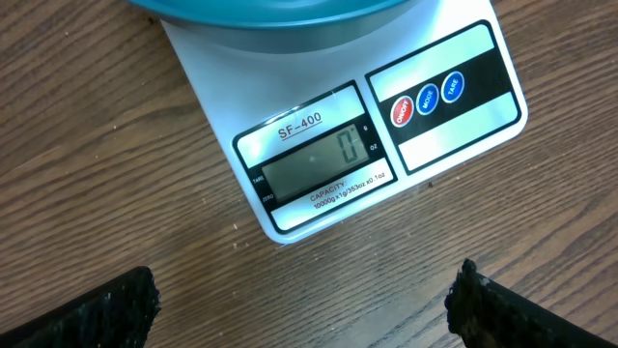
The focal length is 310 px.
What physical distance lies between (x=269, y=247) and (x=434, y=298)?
0.10 m

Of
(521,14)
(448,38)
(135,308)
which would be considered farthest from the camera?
(521,14)

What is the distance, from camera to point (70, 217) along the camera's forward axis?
0.17 m

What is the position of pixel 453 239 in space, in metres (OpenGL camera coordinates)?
(0.082, -0.037, -0.179)

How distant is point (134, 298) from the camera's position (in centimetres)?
8.5

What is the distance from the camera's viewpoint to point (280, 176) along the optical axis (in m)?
0.16

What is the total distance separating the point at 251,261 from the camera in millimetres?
177

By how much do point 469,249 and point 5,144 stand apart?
26.9 cm

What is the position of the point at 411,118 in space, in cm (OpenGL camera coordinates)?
(5.2, 2.9, -16.0)

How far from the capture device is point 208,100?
15.4cm

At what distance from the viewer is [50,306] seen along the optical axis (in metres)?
0.17

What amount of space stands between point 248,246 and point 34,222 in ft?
0.40

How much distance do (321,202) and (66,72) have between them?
0.16 metres

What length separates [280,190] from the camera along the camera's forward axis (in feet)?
0.53

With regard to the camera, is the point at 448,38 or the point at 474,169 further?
the point at 474,169

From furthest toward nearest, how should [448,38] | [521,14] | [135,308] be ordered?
[521,14] > [448,38] > [135,308]

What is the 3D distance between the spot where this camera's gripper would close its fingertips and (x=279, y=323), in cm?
9.8

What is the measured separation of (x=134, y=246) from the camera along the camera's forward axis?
0.575 feet

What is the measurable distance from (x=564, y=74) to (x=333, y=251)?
0.549 feet

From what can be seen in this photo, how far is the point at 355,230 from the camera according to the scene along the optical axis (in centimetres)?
17.8

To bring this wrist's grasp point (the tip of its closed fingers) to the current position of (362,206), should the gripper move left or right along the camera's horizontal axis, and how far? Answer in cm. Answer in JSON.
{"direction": "right", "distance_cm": 2.8}

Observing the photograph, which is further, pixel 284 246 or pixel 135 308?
pixel 284 246

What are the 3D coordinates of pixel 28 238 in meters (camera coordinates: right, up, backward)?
(-0.158, -0.035, -0.174)

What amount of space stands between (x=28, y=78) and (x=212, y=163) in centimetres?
11.3

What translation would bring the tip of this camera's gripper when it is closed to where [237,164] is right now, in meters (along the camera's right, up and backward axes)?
(-0.036, 0.039, -0.062)

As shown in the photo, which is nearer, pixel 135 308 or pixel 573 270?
pixel 135 308

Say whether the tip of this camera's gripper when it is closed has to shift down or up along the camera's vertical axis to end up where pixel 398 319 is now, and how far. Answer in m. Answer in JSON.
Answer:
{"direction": "down", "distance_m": 0.049}
